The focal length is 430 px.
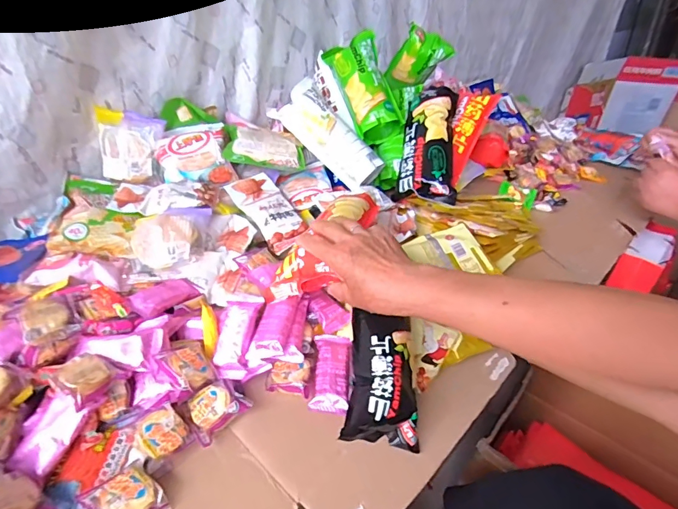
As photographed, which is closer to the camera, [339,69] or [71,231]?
[71,231]

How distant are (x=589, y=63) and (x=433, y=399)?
6.881 feet

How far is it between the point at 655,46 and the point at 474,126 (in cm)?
196.1

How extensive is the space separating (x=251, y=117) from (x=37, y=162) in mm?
363

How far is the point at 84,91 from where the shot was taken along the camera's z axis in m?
0.613

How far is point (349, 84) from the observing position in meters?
0.777

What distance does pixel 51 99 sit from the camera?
0.575 metres

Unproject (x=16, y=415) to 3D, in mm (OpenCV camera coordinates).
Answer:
(-292, 146, 393)

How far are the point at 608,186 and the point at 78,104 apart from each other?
1.065m

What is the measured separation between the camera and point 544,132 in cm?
115.3

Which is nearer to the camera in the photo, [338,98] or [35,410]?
[35,410]

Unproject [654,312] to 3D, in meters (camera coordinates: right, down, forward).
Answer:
(0.196, 0.036, 0.270)

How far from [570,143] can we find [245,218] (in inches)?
35.03

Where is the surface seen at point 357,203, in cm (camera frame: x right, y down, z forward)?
(2.5, -7.0, 59.7)

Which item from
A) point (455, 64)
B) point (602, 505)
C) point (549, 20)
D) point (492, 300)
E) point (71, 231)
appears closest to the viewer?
point (492, 300)

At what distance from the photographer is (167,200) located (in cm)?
60.3

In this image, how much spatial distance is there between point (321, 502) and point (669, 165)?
818 mm

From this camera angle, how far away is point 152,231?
21.81 inches

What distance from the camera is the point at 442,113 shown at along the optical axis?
745 millimetres

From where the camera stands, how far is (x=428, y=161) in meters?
0.719

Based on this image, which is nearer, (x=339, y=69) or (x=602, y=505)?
(x=602, y=505)

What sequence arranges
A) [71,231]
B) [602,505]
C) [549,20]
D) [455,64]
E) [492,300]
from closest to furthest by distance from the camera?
[492,300] → [602,505] → [71,231] → [455,64] → [549,20]

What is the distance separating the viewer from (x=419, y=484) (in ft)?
1.397
